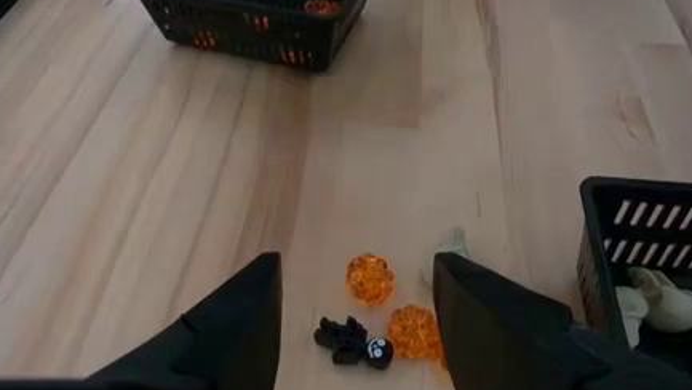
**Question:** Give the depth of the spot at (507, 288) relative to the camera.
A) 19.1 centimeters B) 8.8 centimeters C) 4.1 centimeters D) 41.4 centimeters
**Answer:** B

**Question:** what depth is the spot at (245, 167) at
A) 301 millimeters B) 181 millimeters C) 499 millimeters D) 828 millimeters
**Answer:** A

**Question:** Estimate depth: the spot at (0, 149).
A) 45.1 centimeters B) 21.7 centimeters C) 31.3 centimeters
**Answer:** C

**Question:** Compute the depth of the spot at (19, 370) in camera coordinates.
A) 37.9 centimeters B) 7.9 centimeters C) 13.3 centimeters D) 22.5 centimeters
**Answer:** D

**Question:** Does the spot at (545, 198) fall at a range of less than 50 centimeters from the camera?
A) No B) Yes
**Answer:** B

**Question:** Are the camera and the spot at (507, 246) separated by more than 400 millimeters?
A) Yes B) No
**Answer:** B

